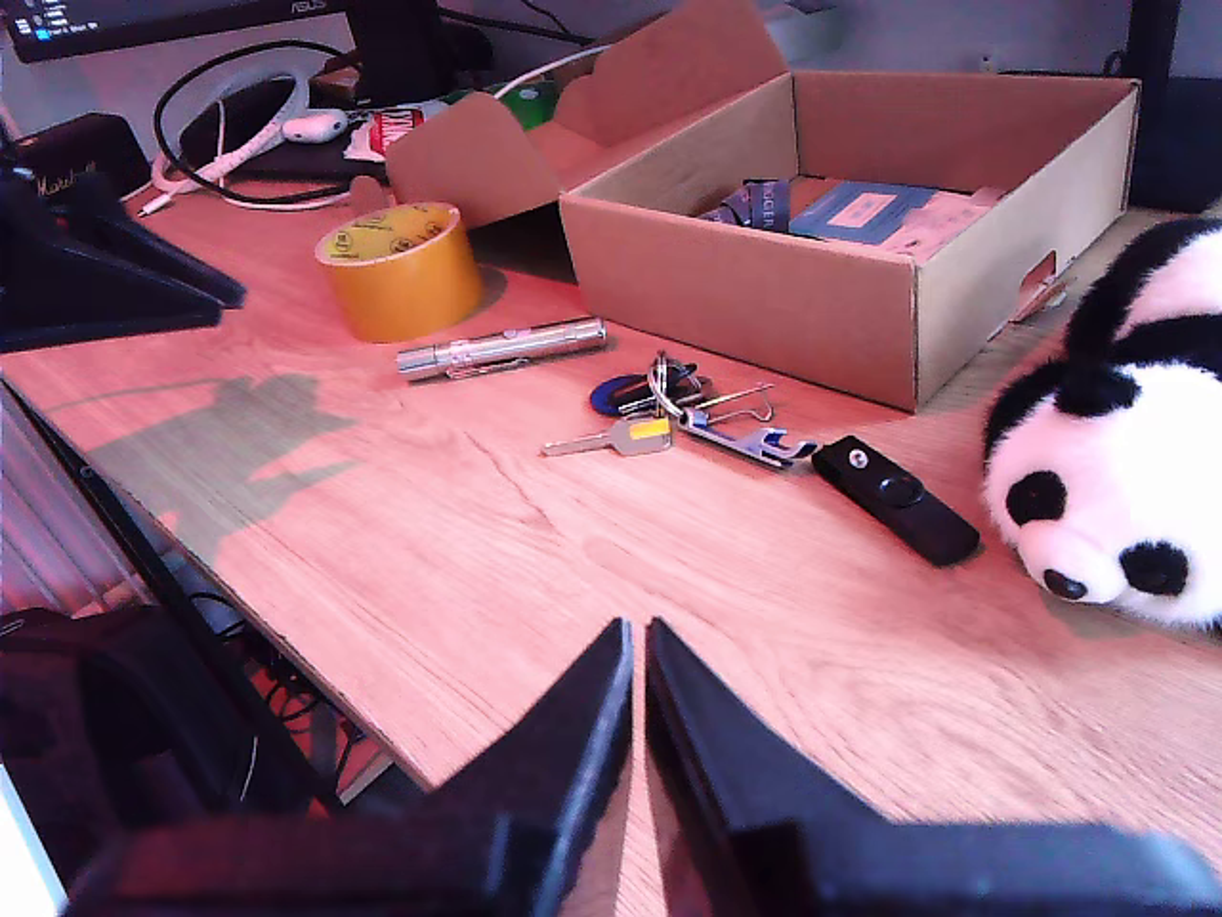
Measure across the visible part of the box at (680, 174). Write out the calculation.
Physical span ≈ 34.9 cm
Opposite edges: (433, 122), (1075, 257)
Apparent span = √((1075 - 433)² + (257 - 122)²) = 656 px
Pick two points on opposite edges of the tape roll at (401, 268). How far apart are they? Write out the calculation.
Physical span ≈ 8.0 cm
Opposite edges: (336, 294), (470, 249)
Apparent span = √((470 - 336)² + (294 - 249)²) = 141 px
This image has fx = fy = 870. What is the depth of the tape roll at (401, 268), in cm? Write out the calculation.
Depth = focal length · physical span / apparent span = 870 · 8.0 / 141 = 49.4 cm
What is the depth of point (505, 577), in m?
0.332
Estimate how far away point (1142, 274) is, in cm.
31.5
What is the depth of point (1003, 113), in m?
0.462
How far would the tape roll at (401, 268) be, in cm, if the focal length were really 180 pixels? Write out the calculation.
Depth = focal length · physical span / apparent span = 180 · 8.0 / 141 = 10.2 cm
